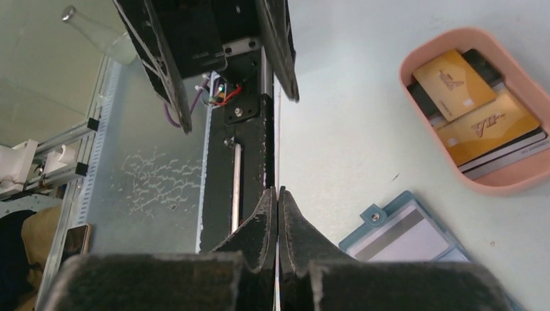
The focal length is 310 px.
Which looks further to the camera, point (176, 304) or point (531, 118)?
point (531, 118)

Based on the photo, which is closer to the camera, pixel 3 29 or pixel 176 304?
pixel 176 304

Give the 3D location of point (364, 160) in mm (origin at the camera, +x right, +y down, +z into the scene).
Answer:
(115, 7, 393)

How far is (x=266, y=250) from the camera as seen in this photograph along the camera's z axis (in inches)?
3.02

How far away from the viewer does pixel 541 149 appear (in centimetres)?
29.5

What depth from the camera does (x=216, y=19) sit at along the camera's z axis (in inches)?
9.24

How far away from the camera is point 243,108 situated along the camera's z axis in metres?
0.528

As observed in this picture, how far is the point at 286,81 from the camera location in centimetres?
19.2

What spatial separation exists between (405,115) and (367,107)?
0.053 meters

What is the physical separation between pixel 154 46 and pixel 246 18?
8.3 cm

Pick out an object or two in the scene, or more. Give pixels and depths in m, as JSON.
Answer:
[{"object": "black card", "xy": [421, 99], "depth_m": 0.369}, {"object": "tray", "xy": [406, 64], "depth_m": 0.370}, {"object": "holder", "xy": [412, 235], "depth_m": 0.321}]

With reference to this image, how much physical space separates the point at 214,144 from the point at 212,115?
0.206 feet

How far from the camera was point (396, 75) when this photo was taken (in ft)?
1.349

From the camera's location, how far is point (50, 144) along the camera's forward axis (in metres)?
0.859

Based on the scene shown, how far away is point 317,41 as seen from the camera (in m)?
0.508

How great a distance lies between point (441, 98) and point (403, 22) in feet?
0.486

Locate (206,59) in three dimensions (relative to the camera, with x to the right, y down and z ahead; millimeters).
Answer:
(-54, -75, 242)

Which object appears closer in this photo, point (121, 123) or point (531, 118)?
point (531, 118)
